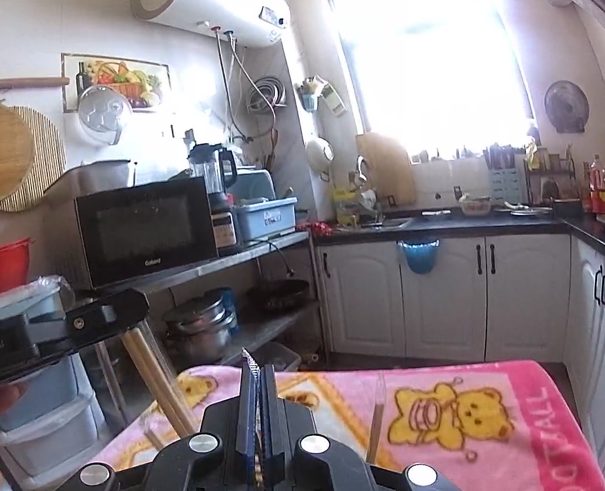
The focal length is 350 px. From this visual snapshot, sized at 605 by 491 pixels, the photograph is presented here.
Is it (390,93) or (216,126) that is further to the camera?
(390,93)

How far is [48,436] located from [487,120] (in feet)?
8.17

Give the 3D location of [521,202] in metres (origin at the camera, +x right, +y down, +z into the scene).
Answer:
(1.233, -0.275, 1.654)

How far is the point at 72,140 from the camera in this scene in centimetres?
108.1

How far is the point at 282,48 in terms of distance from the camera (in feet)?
6.31

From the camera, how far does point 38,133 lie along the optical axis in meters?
0.93

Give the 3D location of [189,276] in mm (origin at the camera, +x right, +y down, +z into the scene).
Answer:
(-358, 96, 1058)

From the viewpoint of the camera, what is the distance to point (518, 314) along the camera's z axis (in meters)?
1.31

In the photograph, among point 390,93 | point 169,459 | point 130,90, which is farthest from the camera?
point 390,93

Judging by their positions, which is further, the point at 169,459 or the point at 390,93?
the point at 390,93

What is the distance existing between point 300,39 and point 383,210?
1.34 m

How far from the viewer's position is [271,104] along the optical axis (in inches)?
74.16

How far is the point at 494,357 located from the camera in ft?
4.61

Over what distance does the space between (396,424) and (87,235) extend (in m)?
0.85

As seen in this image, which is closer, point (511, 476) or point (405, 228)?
point (511, 476)

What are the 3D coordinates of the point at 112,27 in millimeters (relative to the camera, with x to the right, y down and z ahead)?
(-838, -1081, 1222)

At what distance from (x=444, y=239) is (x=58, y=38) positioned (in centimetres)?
188.7

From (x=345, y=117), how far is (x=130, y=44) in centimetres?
136.9

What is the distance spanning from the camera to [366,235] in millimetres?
1634

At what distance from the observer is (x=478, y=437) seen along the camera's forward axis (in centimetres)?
41.1

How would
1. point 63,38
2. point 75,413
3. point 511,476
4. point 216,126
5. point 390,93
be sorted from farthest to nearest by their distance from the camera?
1. point 390,93
2. point 216,126
3. point 63,38
4. point 75,413
5. point 511,476

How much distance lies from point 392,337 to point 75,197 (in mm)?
1504

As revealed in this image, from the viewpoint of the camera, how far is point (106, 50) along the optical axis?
120.6 centimetres
